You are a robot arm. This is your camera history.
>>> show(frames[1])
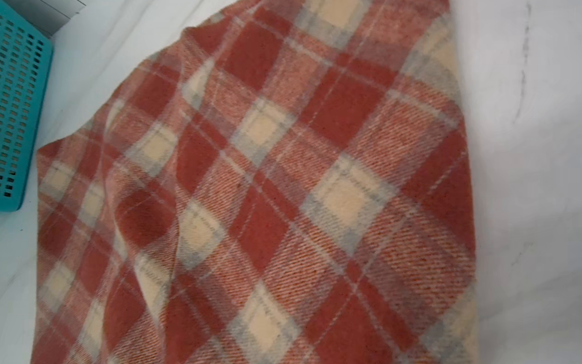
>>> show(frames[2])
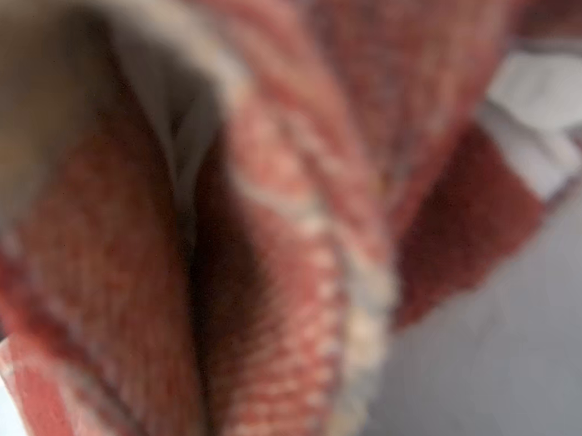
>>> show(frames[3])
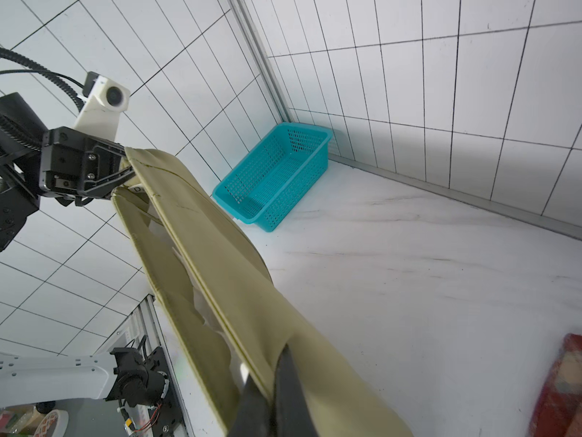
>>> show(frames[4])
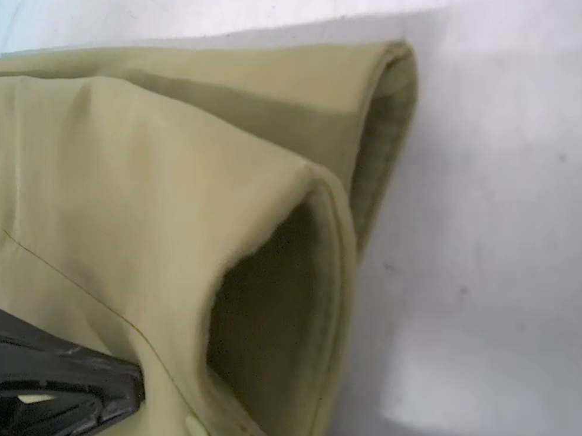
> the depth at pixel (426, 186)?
Maybe 9 cm.
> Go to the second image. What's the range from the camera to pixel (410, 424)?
The camera is 8 cm from pixel (410, 424).
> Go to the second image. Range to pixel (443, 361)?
It's about 7 cm away.
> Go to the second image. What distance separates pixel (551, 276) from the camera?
The camera is 6 cm from pixel (551, 276).
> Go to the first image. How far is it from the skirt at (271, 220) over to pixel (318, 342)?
About 7 cm.
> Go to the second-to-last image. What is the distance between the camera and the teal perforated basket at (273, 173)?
87 cm, roughly.
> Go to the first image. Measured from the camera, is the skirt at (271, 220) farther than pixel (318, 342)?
yes
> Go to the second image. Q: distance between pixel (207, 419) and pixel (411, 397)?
Approximately 4 cm.
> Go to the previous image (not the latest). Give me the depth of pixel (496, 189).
I'd say 51 cm.
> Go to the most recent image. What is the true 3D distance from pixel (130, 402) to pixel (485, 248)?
11 cm
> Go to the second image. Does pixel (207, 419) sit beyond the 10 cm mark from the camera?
no
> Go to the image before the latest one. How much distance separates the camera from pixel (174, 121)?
I'd say 65 cm.
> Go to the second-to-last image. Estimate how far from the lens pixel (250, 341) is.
It's roughly 9 cm from the lens.
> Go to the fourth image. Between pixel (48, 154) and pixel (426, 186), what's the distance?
The distance is about 15 cm.
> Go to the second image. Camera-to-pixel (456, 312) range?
It's 7 cm away.
